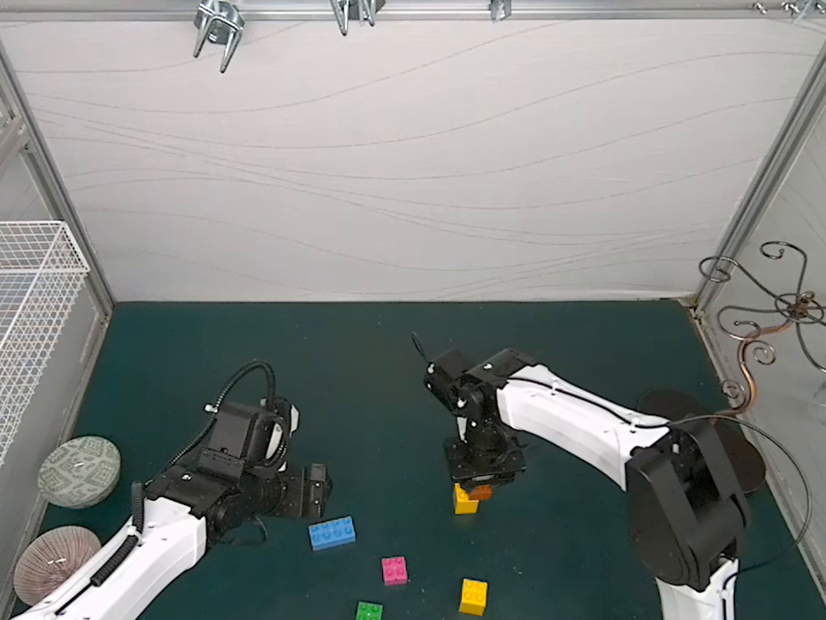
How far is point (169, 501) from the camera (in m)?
0.58
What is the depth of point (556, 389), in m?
0.65
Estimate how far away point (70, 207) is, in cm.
107.8
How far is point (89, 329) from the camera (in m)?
1.22
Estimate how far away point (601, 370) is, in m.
1.15
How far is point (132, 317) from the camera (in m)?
1.23
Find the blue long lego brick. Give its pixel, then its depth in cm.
(326, 535), 91.6 cm
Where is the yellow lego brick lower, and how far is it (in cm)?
(474, 594), 83.5 cm
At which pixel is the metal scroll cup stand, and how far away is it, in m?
(763, 323), 0.816 m
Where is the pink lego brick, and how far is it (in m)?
(395, 568), 0.881 m
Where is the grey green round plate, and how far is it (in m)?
(76, 472), 0.977 m
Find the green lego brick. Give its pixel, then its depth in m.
(369, 616), 0.818 m
